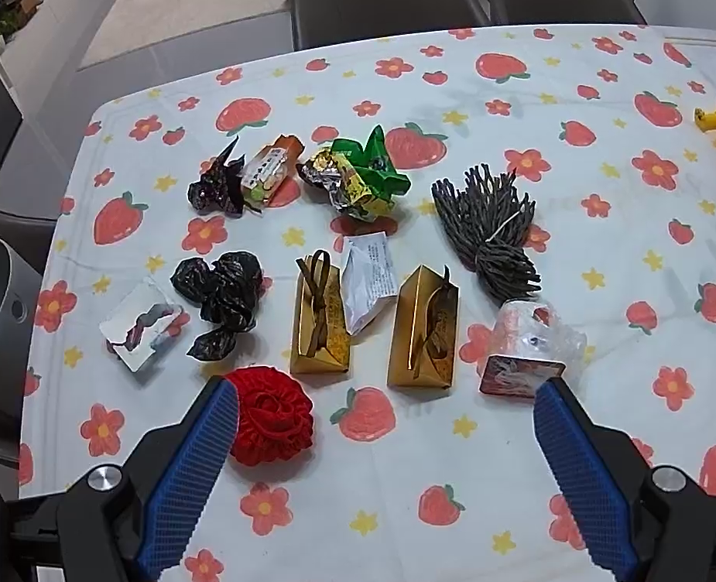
the red ball depth (from camera)	33.0 centimetres
